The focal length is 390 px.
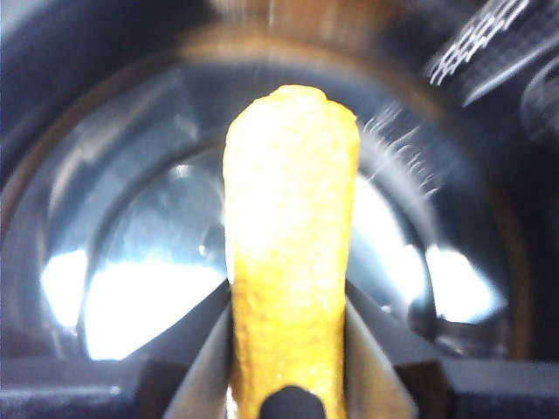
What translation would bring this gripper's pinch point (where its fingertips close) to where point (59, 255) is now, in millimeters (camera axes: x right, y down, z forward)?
(-82, -9, 10)

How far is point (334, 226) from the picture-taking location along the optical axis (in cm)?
10.0

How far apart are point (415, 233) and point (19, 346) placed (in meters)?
0.16

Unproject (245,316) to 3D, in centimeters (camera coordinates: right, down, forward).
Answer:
(-1.0, 2.7, 10.0)

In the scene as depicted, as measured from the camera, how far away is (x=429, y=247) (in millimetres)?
170

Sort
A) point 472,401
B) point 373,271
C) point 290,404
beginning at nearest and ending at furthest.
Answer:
point 472,401
point 290,404
point 373,271

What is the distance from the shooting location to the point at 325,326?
10.0cm

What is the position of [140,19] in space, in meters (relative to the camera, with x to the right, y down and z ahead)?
(-0.044, -0.056, 0.118)

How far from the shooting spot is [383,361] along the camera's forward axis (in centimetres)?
8.2

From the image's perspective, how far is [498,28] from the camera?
0.11 m

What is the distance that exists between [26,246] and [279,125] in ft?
0.34

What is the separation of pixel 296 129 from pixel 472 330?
12.0cm

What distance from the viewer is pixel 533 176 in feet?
0.44

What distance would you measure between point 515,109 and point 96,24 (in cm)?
12.9

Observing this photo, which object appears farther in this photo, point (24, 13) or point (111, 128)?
point (111, 128)

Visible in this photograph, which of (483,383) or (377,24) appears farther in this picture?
(377,24)

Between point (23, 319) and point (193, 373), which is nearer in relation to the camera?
point (193, 373)

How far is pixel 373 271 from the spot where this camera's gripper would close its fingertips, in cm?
5.7

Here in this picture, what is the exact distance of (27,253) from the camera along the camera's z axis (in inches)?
5.43

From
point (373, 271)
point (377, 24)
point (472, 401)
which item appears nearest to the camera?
point (472, 401)

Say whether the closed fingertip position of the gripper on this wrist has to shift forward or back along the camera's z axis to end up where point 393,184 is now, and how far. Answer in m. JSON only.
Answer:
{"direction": "forward", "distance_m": 0.033}

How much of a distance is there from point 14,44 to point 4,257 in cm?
7.0

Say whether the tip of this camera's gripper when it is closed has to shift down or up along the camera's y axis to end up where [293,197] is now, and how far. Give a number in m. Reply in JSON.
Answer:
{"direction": "up", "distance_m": 0.029}

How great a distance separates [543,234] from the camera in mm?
143

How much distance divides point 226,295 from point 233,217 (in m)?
0.02

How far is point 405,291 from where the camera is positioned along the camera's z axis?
6.91 inches

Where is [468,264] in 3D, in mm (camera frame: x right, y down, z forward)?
(74, 23, 162)
